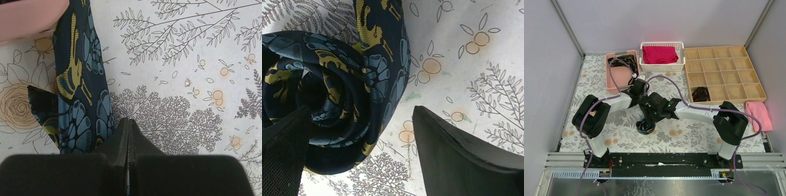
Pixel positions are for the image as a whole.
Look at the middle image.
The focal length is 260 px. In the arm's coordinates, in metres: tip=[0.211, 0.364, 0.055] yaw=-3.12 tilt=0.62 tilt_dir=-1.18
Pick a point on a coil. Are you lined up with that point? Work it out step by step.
Coil: pixel (282, 56)
Where the gripper would land if lowered vertically: (362, 111)
Offset right in the image ≈ -0.057 m
Offset up in the image ≈ 0.027 m
Image right, in the arm's axes = (cos(yaw), sin(yaw)) = (cos(-3.12), sin(-3.12)) = (-1.000, -0.022)
Image up, in the arm's axes = (-sin(yaw), cos(yaw)) = (0.022, -1.000)
Move = offset right × image right + offset up × image up = -0.057 × (-1.000, -0.022) + 0.027 × (0.022, -1.000) = (0.058, -0.026) m
Goal = tip + move = (0.211, 0.364) + (0.058, -0.026) = (0.269, 0.338) m
Distance to move = √(0.058² + (-0.026)²) = 0.064 m
Lined up (within 0.02 m)? 0.064 ≥ 0.02, so no
